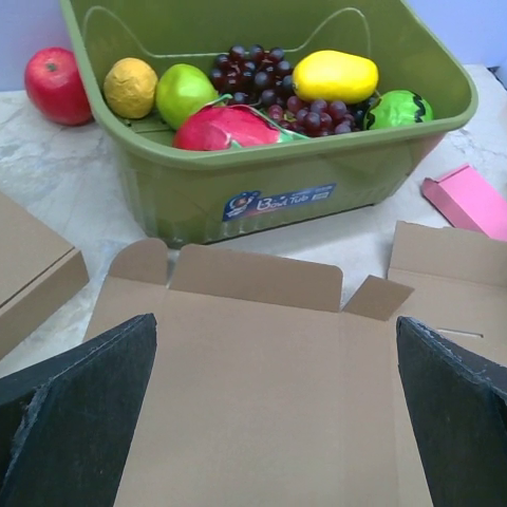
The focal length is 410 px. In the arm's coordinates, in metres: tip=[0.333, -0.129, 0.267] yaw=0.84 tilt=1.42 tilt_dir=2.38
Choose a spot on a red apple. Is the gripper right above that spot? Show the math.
Red apple: pixel (54, 87)
Going straight down, the gripper lands at: (219, 439)
Error right in the image ~ -0.210 m
Error up in the image ~ 0.326 m
Image right, in the arm's axes = (cos(yaw), sin(yaw)) = (cos(0.84), sin(0.84)) = (0.667, 0.745)
Image up, in the arm's axes = (-sin(yaw), cos(yaw)) = (-0.745, 0.667)
Move = error right * image right + error up * image up = -0.210 * (0.667, 0.745) + 0.326 * (-0.745, 0.667) = (-0.383, 0.061) m
New position = tip + move = (0.333, -0.129) + (-0.383, 0.061) = (-0.050, -0.068) m
Distance to move = sqrt((-0.383)**2 + 0.061**2) = 0.388 m
Lined up (within 0.02 m)? 0.388 >= 0.02, so no
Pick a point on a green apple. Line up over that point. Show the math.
Green apple: pixel (186, 90)
Going straight down, the gripper lands at: (219, 439)
Error right in the image ~ -0.074 m
Error up in the image ~ 0.326 m
Image right, in the arm's axes = (cos(yaw), sin(yaw)) = (cos(0.84), sin(0.84)) = (0.667, 0.745)
Image up, in the arm's axes = (-sin(yaw), cos(yaw)) = (-0.745, 0.667)
Move = error right * image right + error up * image up = -0.074 * (0.667, 0.745) + 0.326 * (-0.745, 0.667) = (-0.292, 0.162) m
New position = tip + move = (0.333, -0.129) + (-0.292, 0.162) = (0.041, 0.033) m
Distance to move = sqrt((-0.292)**2 + 0.162**2) = 0.334 m
Already lined up (within 0.02 m)? 0.334 >= 0.02, so no
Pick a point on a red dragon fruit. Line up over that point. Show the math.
Red dragon fruit: pixel (219, 127)
Going straight down, the gripper lands at: (219, 439)
Error right in the image ~ -0.034 m
Error up in the image ~ 0.252 m
Image right, in the arm's axes = (cos(yaw), sin(yaw)) = (cos(0.84), sin(0.84)) = (0.667, 0.745)
Image up, in the arm's axes = (-sin(yaw), cos(yaw)) = (-0.745, 0.667)
Move = error right * image right + error up * image up = -0.034 * (0.667, 0.745) + 0.252 * (-0.745, 0.667) = (-0.210, 0.143) m
New position = tip + move = (0.333, -0.129) + (-0.210, 0.143) = (0.123, 0.014) m
Distance to move = sqrt((-0.210)**2 + 0.143**2) = 0.254 m
Already lined up (within 0.02 m)? 0.254 >= 0.02, so no
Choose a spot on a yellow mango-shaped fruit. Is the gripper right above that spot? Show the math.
Yellow mango-shaped fruit: pixel (329, 74)
Going straight down, the gripper lands at: (219, 439)
Error right in the image ~ 0.080 m
Error up in the image ~ 0.372 m
Image right, in the arm's axes = (cos(yaw), sin(yaw)) = (cos(0.84), sin(0.84)) = (0.667, 0.745)
Image up, in the arm's axes = (-sin(yaw), cos(yaw)) = (-0.745, 0.667)
Move = error right * image right + error up * image up = 0.080 * (0.667, 0.745) + 0.372 * (-0.745, 0.667) = (-0.224, 0.308) m
New position = tip + move = (0.333, -0.129) + (-0.224, 0.308) = (0.109, 0.179) m
Distance to move = sqrt((-0.224)**2 + 0.308**2) = 0.381 m
Lined up (within 0.02 m)? 0.381 >= 0.02, so no
